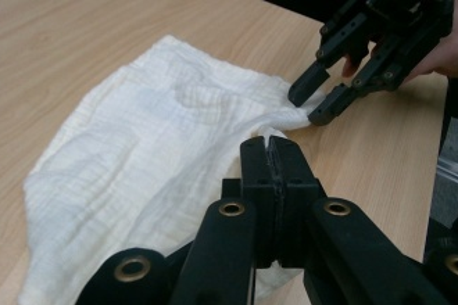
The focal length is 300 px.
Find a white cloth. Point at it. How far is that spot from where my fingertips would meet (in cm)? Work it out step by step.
Where the fingertips would meet: pixel (272, 171), depth: about 11.2 cm
White cloth: pixel (140, 155), depth: about 24.5 cm
Forward = object depth - fingertip depth = 24.5 - 11.2 = 13.3 cm
Right of the fingertips: about -9.5 cm
Down from the fingertips: about -1.0 cm
Straight-line distance = sqrt(forward^2 + right^2 + down^2) = sqrt(13.3^2 + (-9.5)^2 + (-1.0)^2) = 16.4 cm
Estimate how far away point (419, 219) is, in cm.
24.8
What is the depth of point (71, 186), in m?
0.21
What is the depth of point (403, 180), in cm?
27.0
